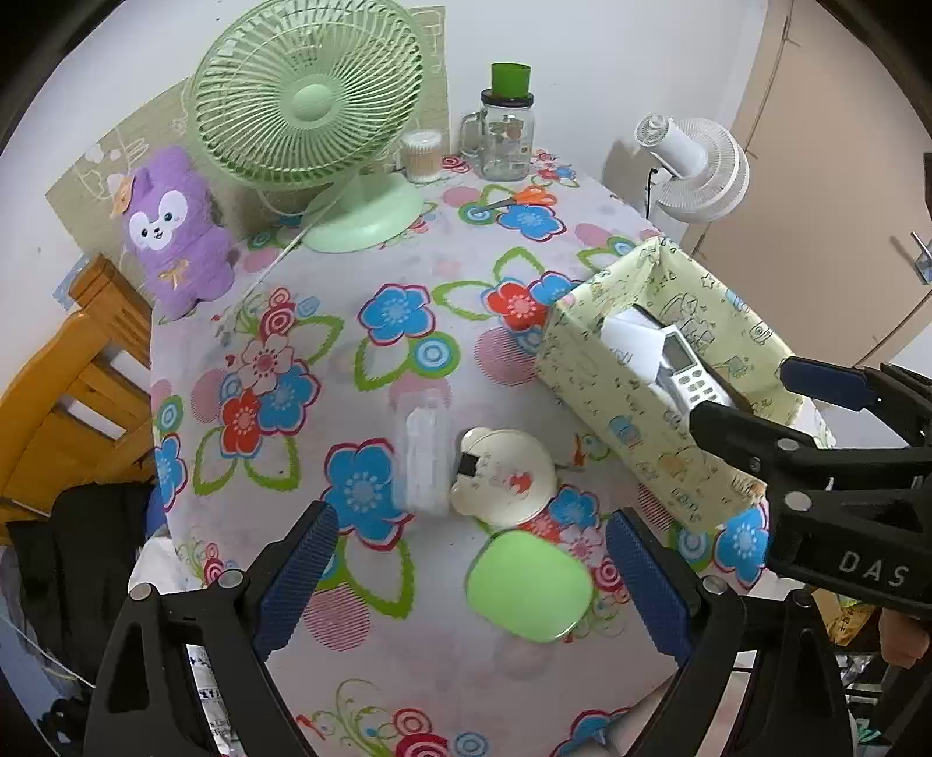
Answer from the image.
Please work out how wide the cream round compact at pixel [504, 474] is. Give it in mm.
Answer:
77 mm
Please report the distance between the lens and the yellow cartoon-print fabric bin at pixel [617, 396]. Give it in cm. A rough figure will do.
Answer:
23 cm
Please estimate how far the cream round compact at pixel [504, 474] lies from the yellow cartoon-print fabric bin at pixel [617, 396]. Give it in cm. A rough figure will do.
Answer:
10 cm
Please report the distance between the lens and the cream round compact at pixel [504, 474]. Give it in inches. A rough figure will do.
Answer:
10 in
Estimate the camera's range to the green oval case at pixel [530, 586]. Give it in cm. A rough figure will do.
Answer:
24 cm
